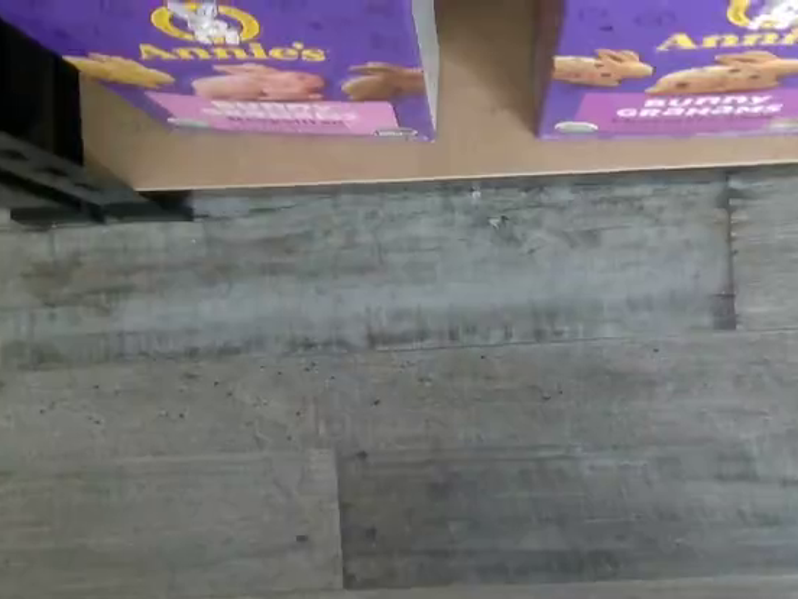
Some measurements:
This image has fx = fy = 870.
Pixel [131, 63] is 200 millimeters above the floor.
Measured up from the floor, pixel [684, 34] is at 218 millimeters.
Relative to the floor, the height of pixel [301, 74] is 191 millimeters.
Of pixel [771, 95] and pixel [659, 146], pixel [659, 146] is lower.
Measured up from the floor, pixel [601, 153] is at 68 millimeters.
